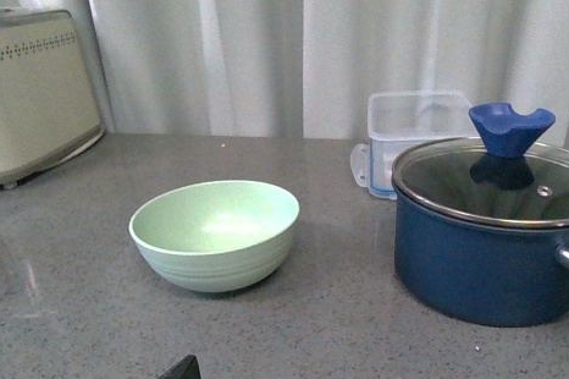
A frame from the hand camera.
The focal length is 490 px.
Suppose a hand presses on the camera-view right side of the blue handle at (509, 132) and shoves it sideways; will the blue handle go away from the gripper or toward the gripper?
Toward the gripper
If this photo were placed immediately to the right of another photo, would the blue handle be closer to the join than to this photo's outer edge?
No
